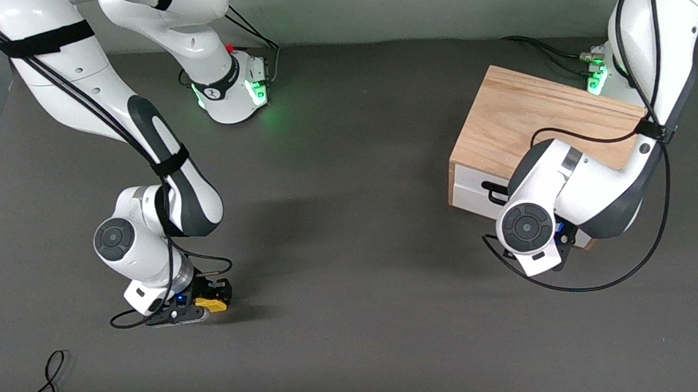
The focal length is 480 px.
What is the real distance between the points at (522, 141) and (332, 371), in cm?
62.7
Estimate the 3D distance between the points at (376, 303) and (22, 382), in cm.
79.7
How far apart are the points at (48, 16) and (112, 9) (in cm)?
39.3
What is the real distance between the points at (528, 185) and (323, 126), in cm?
75.5
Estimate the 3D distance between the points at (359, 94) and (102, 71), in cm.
67.9
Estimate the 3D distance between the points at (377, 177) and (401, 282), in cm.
28.2
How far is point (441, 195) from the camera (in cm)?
116.4
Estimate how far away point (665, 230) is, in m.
1.112
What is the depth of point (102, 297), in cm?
111.1
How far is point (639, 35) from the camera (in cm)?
58.7
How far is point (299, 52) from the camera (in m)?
1.338
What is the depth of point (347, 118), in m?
1.249
